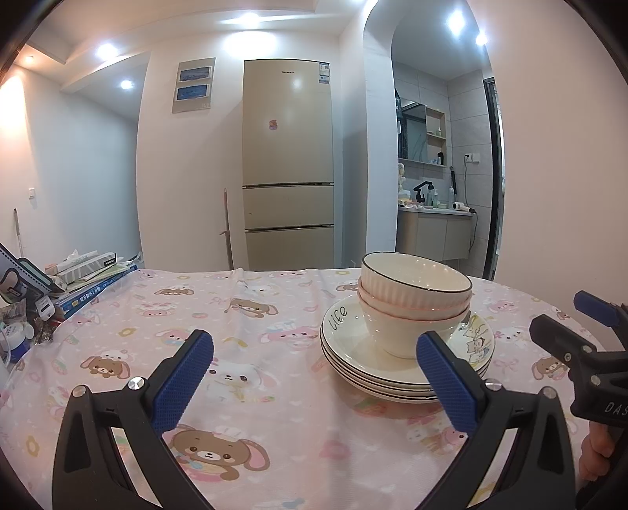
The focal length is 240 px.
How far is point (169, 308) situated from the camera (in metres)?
0.357

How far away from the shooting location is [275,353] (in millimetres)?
264

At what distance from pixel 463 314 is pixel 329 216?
1171mm

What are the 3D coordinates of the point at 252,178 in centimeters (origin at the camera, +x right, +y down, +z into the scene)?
(-30.8, -43.1, 115.8)

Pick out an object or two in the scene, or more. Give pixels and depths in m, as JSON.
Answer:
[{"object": "pink cartoon tablecloth", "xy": [255, 353], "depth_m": 0.259}, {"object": "tall beige fridge", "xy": [289, 165], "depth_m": 1.182}, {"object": "bathroom alcove", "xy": [436, 196], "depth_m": 1.882}]

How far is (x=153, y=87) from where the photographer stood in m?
1.155

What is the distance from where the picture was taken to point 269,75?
1003 mm

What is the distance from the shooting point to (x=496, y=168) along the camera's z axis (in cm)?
145.1

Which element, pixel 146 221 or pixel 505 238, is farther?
pixel 146 221

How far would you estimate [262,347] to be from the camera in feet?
0.890

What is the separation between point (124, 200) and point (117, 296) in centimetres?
306.2

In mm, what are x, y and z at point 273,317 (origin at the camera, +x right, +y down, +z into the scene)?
(-58, 82, 345)

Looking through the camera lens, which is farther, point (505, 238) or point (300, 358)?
point (505, 238)

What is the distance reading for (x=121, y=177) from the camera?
221.9 centimetres

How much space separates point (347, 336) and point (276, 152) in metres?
1.127

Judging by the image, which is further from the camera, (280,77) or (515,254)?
(280,77)

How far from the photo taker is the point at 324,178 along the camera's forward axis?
124.6 cm

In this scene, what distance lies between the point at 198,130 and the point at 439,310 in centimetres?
178.6
